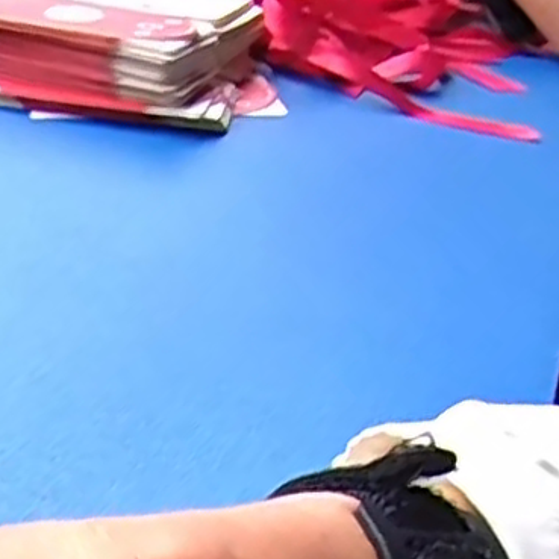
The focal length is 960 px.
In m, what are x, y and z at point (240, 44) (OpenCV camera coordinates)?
(-0.028, -0.166, 0.672)

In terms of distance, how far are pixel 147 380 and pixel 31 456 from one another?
60mm

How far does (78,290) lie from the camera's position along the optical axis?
0.42 metres

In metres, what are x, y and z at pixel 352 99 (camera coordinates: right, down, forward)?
(0.050, -0.125, 0.666)

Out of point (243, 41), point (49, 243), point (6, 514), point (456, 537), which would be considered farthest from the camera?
point (243, 41)

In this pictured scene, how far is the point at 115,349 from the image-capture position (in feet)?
1.27

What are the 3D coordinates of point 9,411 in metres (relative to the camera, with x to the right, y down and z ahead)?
(-0.099, 0.049, 0.347)

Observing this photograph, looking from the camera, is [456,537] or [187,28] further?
[187,28]

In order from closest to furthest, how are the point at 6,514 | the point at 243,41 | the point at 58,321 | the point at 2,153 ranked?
the point at 6,514
the point at 58,321
the point at 2,153
the point at 243,41

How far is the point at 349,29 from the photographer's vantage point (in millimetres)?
756

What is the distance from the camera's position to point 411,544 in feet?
0.64

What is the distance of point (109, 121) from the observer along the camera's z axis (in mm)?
580

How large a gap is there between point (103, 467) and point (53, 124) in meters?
0.30

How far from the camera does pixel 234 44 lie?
0.67m

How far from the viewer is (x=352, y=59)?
0.68 metres

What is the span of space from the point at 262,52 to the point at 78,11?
149mm

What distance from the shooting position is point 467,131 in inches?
25.20

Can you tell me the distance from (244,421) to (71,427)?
64mm

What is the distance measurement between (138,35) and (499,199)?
257 mm

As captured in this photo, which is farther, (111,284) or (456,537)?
(111,284)

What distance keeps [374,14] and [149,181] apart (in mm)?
337

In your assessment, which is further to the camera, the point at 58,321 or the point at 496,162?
the point at 496,162

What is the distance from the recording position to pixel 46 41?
57.9 cm
